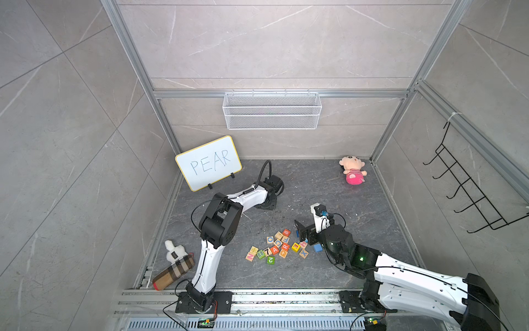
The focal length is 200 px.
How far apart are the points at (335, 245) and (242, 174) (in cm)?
71.4
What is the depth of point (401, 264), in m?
0.519
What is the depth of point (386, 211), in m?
1.009
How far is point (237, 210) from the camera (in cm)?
55.3
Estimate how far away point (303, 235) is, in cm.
68.3
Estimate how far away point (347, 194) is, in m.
1.074
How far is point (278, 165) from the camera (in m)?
1.211
